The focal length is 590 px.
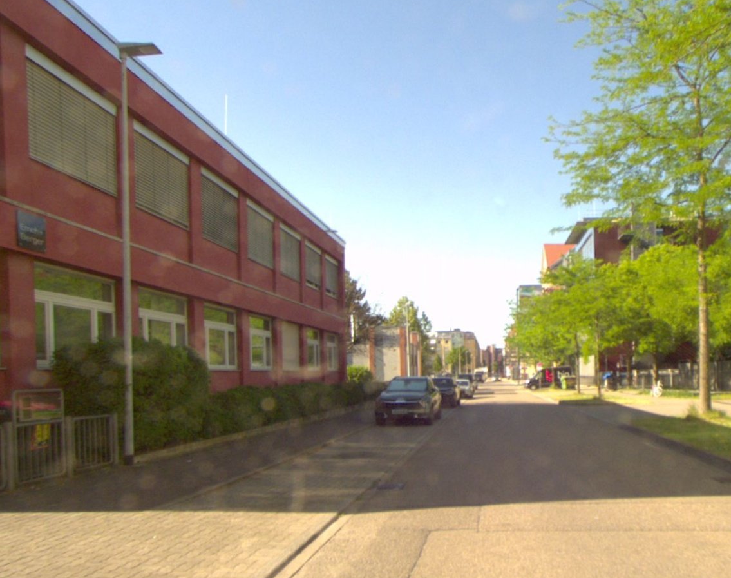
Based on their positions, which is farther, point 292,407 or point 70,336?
point 292,407

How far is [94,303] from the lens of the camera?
46.9 feet

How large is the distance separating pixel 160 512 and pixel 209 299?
10186 millimetres

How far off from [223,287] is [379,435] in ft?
20.3

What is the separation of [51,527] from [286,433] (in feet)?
33.6

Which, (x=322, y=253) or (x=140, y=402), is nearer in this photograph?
(x=140, y=402)

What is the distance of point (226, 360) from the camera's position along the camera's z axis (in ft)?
62.5

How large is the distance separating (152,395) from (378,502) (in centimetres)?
536

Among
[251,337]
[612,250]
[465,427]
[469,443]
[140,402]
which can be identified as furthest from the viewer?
[612,250]

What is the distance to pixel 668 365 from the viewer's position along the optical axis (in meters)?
55.3

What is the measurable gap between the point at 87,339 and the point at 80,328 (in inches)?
47.5

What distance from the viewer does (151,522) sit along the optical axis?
7091mm

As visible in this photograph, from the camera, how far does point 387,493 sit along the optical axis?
8.48 m

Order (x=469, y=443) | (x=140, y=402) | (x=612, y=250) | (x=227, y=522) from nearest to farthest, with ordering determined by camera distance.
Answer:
(x=227, y=522) < (x=140, y=402) < (x=469, y=443) < (x=612, y=250)

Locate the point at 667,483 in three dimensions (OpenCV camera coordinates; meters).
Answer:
(4.68, 2.97, 8.04)

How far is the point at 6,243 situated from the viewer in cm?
1106

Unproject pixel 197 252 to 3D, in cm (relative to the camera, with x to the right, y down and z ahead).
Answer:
(-424, -83, 1736)

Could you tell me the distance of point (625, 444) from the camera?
12.8m

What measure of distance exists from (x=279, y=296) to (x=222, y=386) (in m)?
5.40

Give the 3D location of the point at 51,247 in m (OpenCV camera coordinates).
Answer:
(-5.33, -0.61, 12.06)

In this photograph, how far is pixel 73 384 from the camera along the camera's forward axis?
10772 mm

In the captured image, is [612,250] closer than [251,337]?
No

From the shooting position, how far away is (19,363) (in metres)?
11.2
